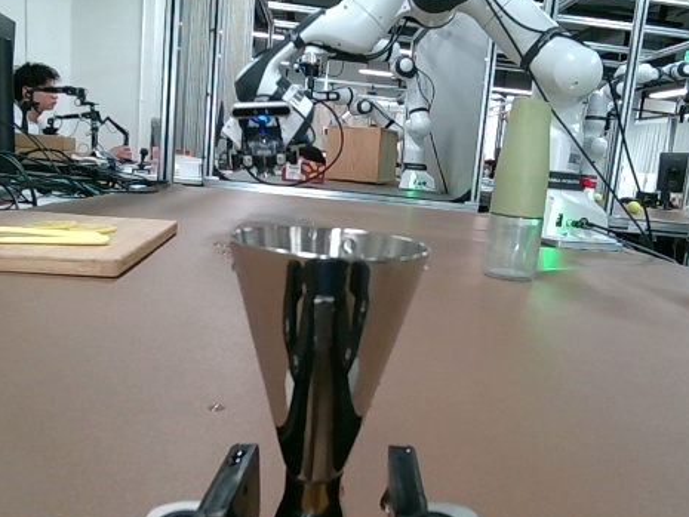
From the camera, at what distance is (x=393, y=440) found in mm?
284

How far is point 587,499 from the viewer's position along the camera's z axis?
244 mm

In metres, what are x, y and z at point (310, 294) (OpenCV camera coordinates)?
(-0.007, 0.007, 0.112)

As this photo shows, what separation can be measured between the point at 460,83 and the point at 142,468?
296.5 centimetres

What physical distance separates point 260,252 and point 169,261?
1.885ft

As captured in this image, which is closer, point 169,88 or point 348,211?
point 348,211

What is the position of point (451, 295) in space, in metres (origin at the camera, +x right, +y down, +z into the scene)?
(0.117, 0.041, 0.627)

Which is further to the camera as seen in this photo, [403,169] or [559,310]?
[403,169]

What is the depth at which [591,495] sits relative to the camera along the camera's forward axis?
247 mm

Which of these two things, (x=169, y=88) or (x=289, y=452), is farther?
(x=169, y=88)

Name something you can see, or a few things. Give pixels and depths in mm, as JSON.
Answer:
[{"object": "steel jigger", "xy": [326, 320], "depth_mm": 113}, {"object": "green bottle", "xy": [520, 181], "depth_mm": 732}]

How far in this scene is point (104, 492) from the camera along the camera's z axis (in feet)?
0.726

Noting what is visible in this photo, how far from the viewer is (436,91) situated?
3.194m

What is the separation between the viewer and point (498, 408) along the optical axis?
33.4 centimetres

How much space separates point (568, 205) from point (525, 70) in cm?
28.6

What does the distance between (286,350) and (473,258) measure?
815 mm

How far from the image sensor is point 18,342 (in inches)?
14.58

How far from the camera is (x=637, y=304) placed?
0.658 m
